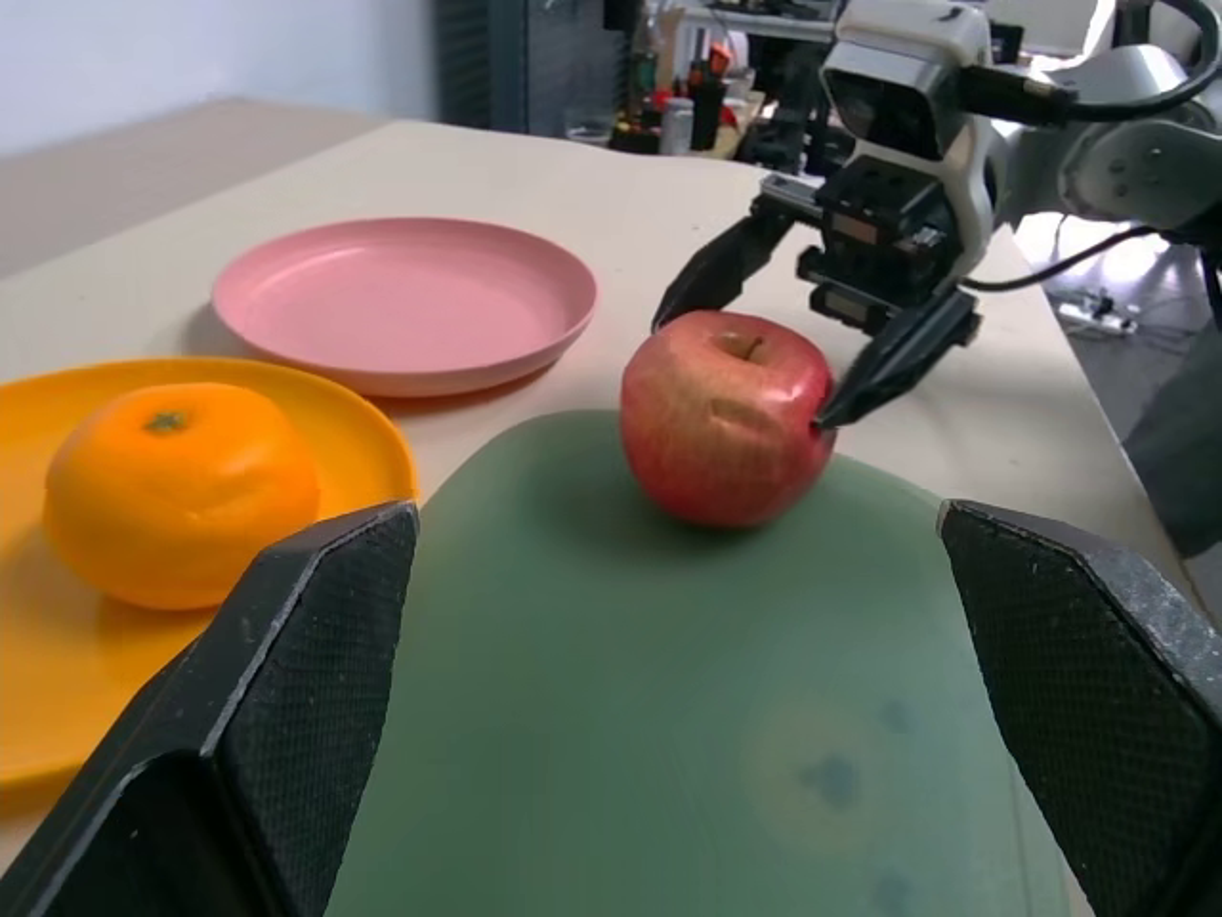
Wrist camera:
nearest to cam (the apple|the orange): orange
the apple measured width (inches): 2.6
